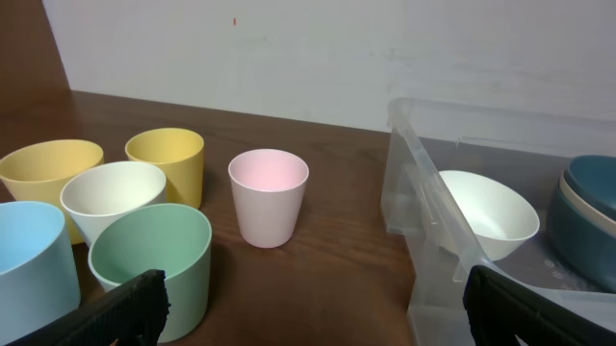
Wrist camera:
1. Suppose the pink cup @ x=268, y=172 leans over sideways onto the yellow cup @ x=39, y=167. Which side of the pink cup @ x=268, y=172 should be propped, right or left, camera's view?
left
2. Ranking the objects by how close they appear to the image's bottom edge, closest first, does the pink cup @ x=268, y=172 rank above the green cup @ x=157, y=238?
no
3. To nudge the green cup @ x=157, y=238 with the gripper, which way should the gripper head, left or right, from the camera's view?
left
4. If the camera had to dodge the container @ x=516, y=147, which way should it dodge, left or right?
left
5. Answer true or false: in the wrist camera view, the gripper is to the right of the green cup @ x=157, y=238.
true
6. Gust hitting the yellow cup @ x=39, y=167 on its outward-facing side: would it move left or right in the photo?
right
